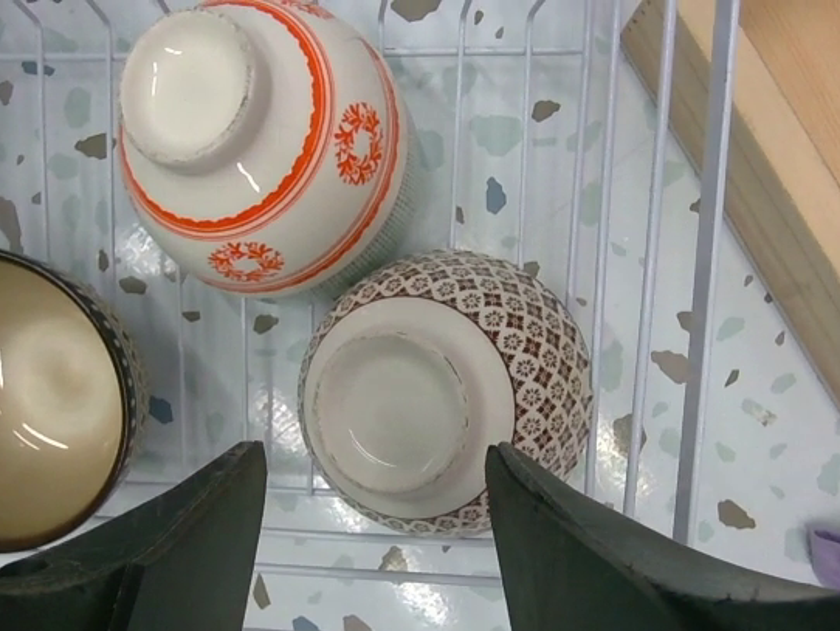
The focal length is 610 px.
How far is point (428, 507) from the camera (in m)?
0.197
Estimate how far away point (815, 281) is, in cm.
23.1
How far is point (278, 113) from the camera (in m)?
0.191
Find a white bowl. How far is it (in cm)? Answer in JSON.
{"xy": [447, 357], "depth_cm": 18.6}
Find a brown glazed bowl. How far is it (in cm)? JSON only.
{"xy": [10, 396], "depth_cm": 26.3}
